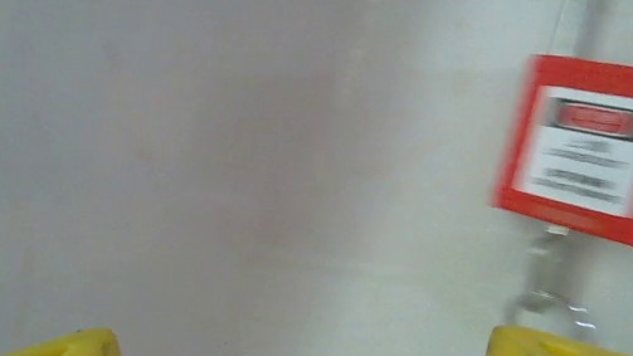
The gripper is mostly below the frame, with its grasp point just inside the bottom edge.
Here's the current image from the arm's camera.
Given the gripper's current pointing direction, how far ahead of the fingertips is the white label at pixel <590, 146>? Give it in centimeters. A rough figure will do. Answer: 5 centimeters
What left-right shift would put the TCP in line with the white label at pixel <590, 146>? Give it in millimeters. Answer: 75 millimeters right
